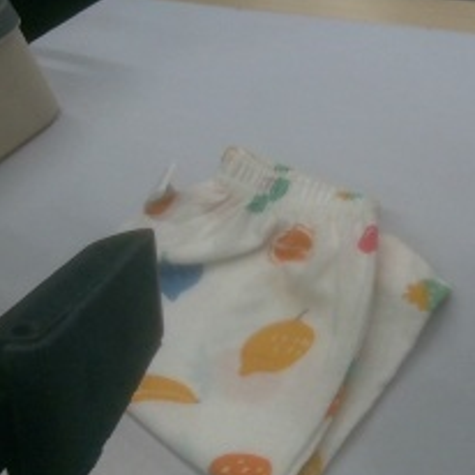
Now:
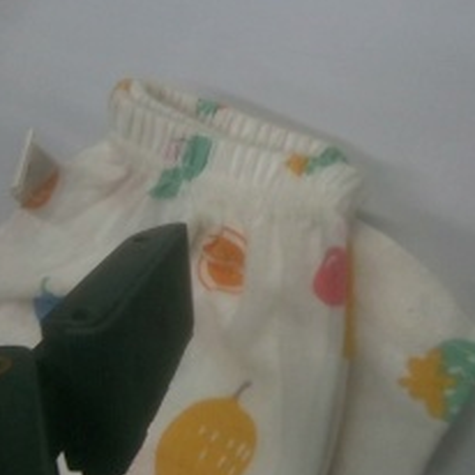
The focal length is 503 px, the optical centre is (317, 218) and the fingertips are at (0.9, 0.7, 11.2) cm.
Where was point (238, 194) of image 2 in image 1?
[307, 208]
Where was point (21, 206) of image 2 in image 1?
[144, 212]
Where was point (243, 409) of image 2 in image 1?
[304, 322]
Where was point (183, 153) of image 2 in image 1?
[270, 186]
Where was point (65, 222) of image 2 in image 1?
[179, 222]
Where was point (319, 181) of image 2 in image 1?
[358, 201]
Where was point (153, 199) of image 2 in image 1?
[246, 211]
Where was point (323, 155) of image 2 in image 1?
[358, 192]
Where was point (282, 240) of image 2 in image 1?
[337, 228]
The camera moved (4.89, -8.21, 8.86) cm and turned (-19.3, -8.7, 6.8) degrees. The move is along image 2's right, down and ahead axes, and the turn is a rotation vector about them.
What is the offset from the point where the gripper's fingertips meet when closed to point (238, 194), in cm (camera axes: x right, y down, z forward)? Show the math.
In image 1: (307, 208)
Lens distortion: small
Without the rotation = (307, 208) rotated by (19.3, 8.7, -6.8) degrees = (374, 26)
Parallax in y = 26 - 194 = -168 px
Pixels from centre = 26 - 218 = -192 px
Depth = (focal length * move down - pixels from centre * move ahead) / parallax = (503 * (-8.21) - (-192) * 8.86) / (-168) = (-4129.63 - (-1701.12)) / (-168) = -2428.51 / (-168) = 14.5 cm
Right of the camera = (x - centre x) * depth / focal length = (238 - 317) * 14.5 / 503 = -2.3 cm
Down from the camera = (y - centre y) * depth / focal length = (194 - 218) * 14.5 / 503 = -0.7 cm
From the fingertips = (right, down, depth) - fingertips = (-2.3, -0.7, 14.5) - (0.9, 0.7, 11.2) = (-3.2, -1.4, 3.3) cm
Would the fingertips close on that exact spot? no
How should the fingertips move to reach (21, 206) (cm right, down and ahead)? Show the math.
In image 1: (144, 212)
Lens distortion: small
Without the rotation = (144, 212) rotated by (19.3, 8.7, -6.8) degrees = (209, 56)
Parallax in x = 209 - 21 = 188 px
Pixels from centre = 209 - 317 = -108 px
Depth = (focal length * move right - pixels from centre * move ahead) / parallax = (503 * 4.89 - (-108) * 8.86) / 188 = (2459.67 - (-956.88)) / 188 = 3416.55 / 188 = 18.2 cm
Right of the camera = (x - centre x) * depth / focal length = (21 - 317) * 18.2 / 503 = -10.7 cm
Down from the camera = (y - centre y) * depth / focal length = (206 - 218) * 18.2 / 503 = -0.4 cm
From the fingertips = (right, down, depth) - fingertips = (-10.7, -0.4, 18.2) - (0.9, 0.7, 11.2) = (-11.6, -1.1, 7.0) cm
Would the fingertips close on that exact spot? no
